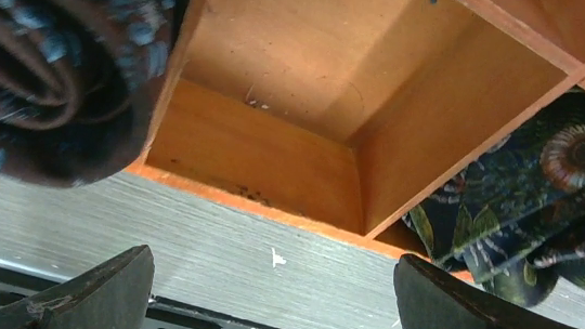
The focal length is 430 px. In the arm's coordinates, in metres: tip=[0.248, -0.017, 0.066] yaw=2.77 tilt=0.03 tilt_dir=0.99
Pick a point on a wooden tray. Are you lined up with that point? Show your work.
Wooden tray: pixel (341, 77)
Going straight down, the gripper lands at: (274, 142)
Offset right in the image ≈ 0.025 m
Offset up in the image ≈ 0.035 m
Image right, in the arm's axes = (cos(yaw), sin(yaw)) = (cos(2.77), sin(2.77)) = (-0.932, 0.363)
Image up, in the arm's axes = (-sin(yaw), cos(yaw)) = (-0.363, -0.932)
Move = offset right × image right + offset up × image up = 0.025 × (-0.932, 0.363) + 0.035 × (-0.363, -0.932) = (-0.036, -0.024) m
Target = tip + move = (0.248, -0.017) + (-0.036, -0.024) = (0.212, -0.041) m
Distance to move = √((-0.036)² + (-0.024)²) = 0.043 m
Lined up (within 0.02 m)? 0.043 ≥ 0.02, so no
